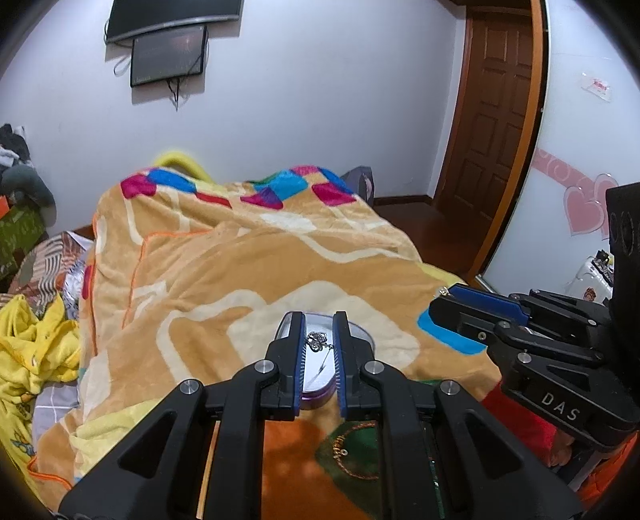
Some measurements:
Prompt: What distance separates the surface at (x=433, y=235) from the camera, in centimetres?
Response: 171.9

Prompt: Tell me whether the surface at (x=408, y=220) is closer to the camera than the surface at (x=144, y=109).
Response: no

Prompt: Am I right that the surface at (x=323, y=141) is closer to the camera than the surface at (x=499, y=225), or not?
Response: no

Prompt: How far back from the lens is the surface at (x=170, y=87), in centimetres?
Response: 86.4

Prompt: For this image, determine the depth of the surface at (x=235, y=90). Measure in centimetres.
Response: 104.3

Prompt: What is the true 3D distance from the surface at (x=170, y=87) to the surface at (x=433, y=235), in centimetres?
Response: 197.1

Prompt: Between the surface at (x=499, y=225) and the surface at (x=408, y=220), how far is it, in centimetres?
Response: 92.5

